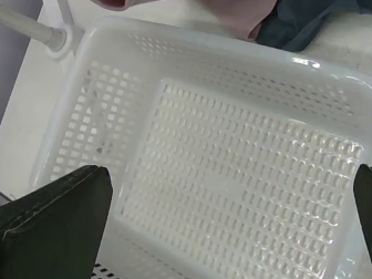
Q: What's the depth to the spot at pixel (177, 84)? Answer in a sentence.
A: The depth is 0.523 m.
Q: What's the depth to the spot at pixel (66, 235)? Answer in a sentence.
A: The depth is 0.119 m.
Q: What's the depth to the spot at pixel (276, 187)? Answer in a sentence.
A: The depth is 0.432 m.
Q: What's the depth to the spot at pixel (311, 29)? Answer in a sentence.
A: The depth is 0.413 m.
